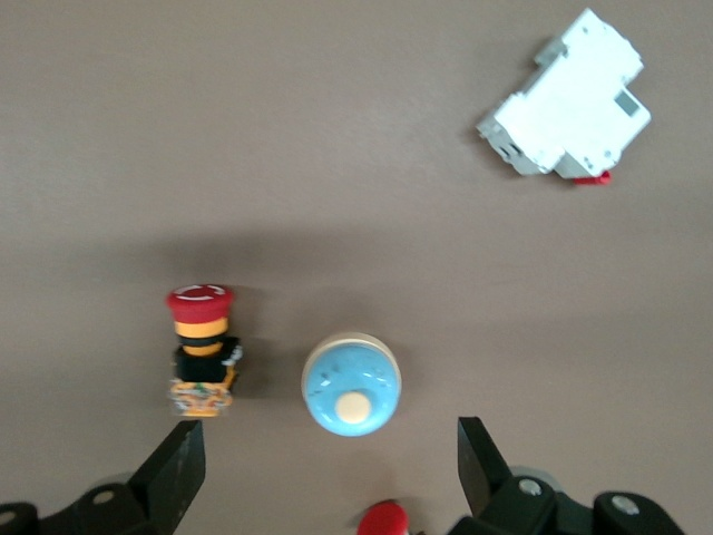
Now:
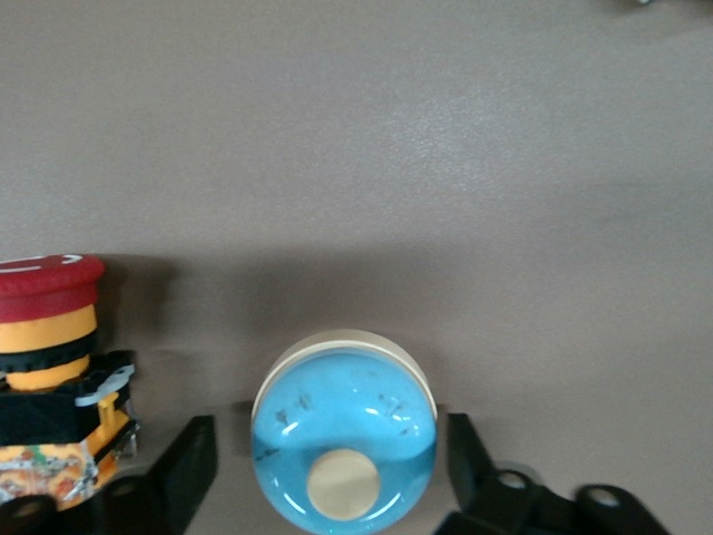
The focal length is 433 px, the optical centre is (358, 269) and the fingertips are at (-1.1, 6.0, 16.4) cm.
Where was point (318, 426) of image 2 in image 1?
[342, 381]
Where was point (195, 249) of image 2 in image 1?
[277, 285]
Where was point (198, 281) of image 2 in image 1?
[277, 302]
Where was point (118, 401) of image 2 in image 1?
[233, 363]
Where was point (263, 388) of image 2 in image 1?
[310, 361]
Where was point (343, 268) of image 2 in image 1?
[356, 299]
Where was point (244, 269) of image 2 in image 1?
[302, 297]
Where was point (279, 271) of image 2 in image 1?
[321, 298]
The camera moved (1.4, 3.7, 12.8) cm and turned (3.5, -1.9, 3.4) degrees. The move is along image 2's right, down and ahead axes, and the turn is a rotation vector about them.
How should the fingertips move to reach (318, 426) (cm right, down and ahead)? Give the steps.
Same point in image 1: (342, 381)
Lens distortion: small
Corrected for the turn = (342, 381) rotated by (-3.5, 1.9, -3.4) degrees = (364, 410)
Shift in x = 364 - 318 = 46 px
Pixels from centre = 364 - 358 = 6 px
Depth = (focal length × move right - pixels from centre × move ahead) / shift = (433 × 1.4 - 6 × 12.8) / 46 = (606.2 - 76.8) / 46 = 529.4 / 46 = 11.5 cm
Right of the camera = (x - centre x) × depth / focal length = (318 - 358) × 11.5 / 433 = -1.1 cm
Down from the camera = (y - centre y) × depth / focal length = (426 - 269) × 11.5 / 433 = 4.2 cm
Offset = (right, down, depth) - fingertips = (-1.1, 4.2, 11.5) - (-1.1, 6.0, 16.4) = (0.0, -1.8, -4.9) cm
Would the fingertips close on that exact spot? no
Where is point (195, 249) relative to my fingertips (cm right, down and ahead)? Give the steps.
Same point in image 1: (277, 285)
Lens distortion: small
Corrected for the turn = (277, 285) rotated by (-3.5, 1.9, -3.4) degrees = (293, 316)
Shift in x = 293 - 195 = 98 px
Pixels from centre = 293 - 358 = -65 px
Depth = (focal length × move right - pixels from centre × move ahead) / shift = (433 × 1.4 - (-65) × 12.8) / 98 = (606.2 - (-832)) / 98 = 1438.2 / 98 = 14.7 cm
Right of the camera = (x - centre x) × depth / focal length = (195 - 358) × 14.7 / 433 = -5.5 cm
Down from the camera = (y - centre y) × depth / focal length = (249 - 269) × 14.7 / 433 = -0.7 cm
Offset = (right, down, depth) - fingertips = (-5.5, -0.7, 14.7) - (-1.1, 6.0, 16.4) = (-4.4, -6.7, -1.7) cm
Would the fingertips close on that exact spot? no
